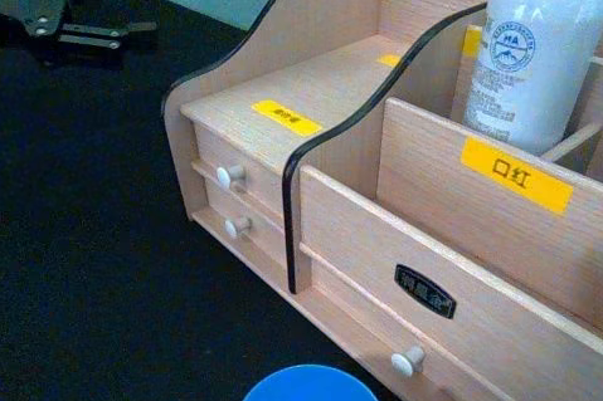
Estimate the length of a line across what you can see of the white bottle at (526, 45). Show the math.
Physical span ≈ 4.4 cm
Opposite edges: (484, 30), (588, 68)
Span in the image = √((588 − 484)² + (68 − 30)²) = 111 px
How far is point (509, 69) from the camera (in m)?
0.197
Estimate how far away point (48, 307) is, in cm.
29.7
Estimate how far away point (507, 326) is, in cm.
17.3
